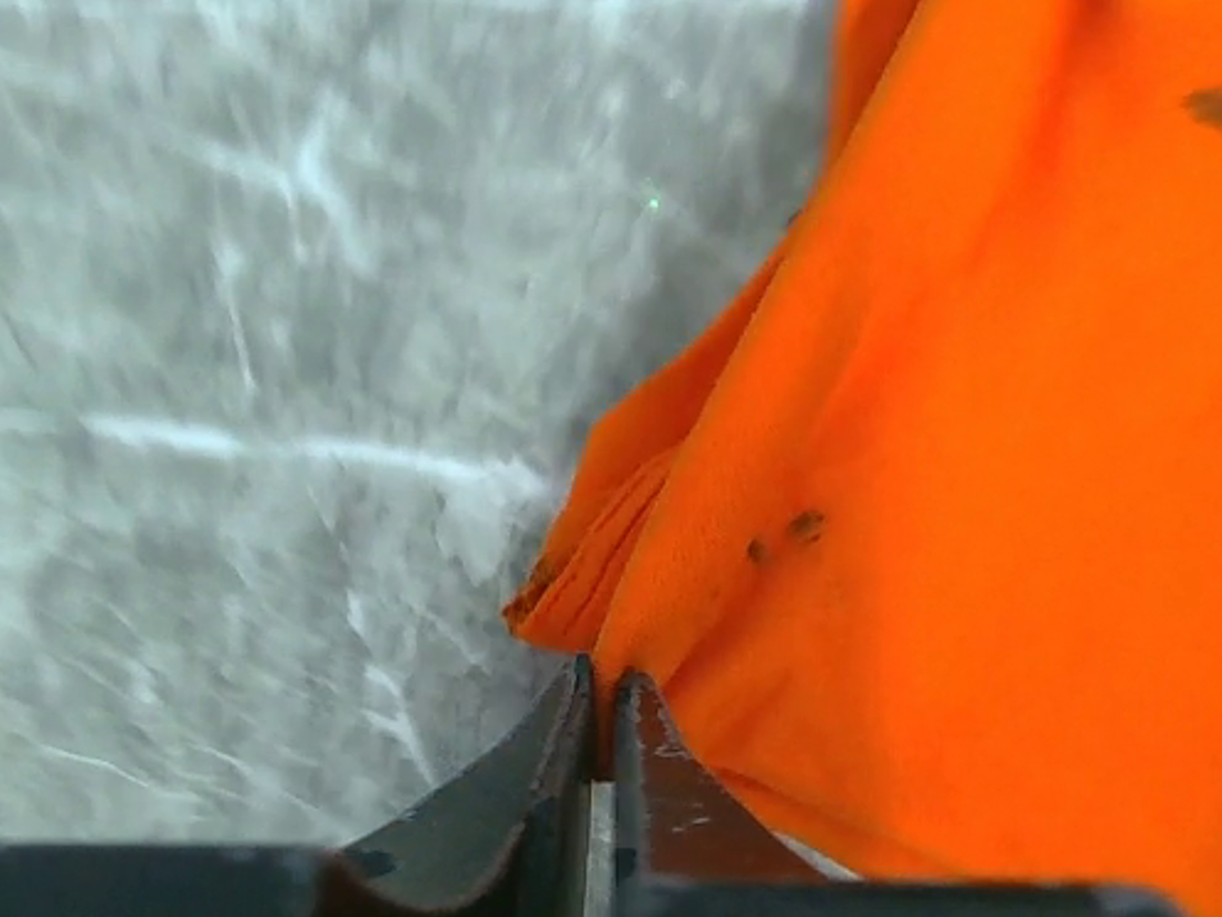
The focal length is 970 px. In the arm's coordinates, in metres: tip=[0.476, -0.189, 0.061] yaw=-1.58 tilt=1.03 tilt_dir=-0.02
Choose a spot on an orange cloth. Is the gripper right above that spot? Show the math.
Orange cloth: at (1013, 546)
Where the gripper would land: (613, 698)
Gap right in the image ~ 0.074 m
Gap up in the image ~ 0.029 m
Image right, in the arm's axes = (cos(yaw), sin(yaw)) = (cos(-1.58), sin(-1.58)) = (-0.009, -1.000)
Image up, in the arm's axes = (-sin(yaw), cos(yaw)) = (1.000, -0.009)
Move = gap right * image right + gap up * image up = 0.074 * (-0.009, -1.000) + 0.029 * (1.000, -0.009) = (0.028, -0.074) m
Goal = tip + move = (0.476, -0.189) + (0.028, -0.074) = (0.504, -0.263) m
Distance to move = sqrt(0.028**2 + (-0.074)**2) = 0.079 m
Lined up (within 0.02 m)? 0.079 >= 0.02, so no
